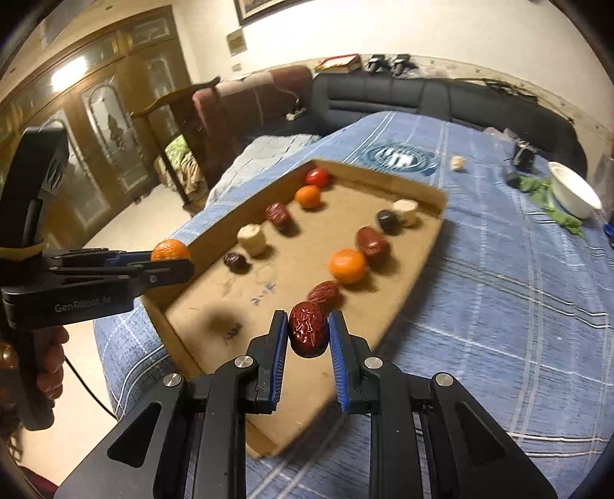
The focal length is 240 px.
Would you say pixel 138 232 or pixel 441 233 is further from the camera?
pixel 138 232

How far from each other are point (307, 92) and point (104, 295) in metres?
1.789

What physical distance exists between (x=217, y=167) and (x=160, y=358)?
0.993 metres

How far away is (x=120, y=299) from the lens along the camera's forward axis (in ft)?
0.298

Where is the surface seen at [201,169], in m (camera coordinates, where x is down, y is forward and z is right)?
(-0.384, 0.934, -0.461)

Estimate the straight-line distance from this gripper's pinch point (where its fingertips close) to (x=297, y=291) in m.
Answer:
0.083

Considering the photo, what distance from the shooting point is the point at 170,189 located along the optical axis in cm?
232.5

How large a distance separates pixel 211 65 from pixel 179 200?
1.771 m

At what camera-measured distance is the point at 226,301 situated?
21.5 centimetres

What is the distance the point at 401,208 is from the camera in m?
0.239

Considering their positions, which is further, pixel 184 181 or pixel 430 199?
pixel 184 181

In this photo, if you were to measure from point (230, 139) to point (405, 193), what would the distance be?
1.009 metres

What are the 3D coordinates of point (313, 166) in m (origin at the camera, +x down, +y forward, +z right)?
(-0.132, 0.331, 0.012)

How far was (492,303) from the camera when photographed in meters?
0.168

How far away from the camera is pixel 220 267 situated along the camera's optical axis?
251 millimetres

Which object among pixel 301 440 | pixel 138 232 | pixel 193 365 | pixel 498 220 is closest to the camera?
pixel 301 440

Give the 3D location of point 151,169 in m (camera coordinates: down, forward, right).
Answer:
(-1.149, 2.502, -2.048)

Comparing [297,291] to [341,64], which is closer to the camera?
[297,291]

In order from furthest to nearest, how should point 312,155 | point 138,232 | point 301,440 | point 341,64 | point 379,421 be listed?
point 138,232 > point 341,64 > point 312,155 > point 301,440 > point 379,421

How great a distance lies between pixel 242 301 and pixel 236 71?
8.867 feet

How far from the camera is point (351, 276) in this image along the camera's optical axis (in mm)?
194

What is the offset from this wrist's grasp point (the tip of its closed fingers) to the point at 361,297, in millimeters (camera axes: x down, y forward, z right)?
(0, 69, 48)

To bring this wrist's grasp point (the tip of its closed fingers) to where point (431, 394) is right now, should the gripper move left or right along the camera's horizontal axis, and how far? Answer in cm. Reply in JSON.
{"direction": "right", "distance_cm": 4.2}

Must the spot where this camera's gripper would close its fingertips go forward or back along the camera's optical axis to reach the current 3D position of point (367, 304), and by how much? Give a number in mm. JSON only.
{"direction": "forward", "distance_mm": 64}

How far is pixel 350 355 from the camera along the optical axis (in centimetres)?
8.4

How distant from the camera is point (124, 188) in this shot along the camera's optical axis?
2275 mm

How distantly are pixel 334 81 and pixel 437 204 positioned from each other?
4.797ft
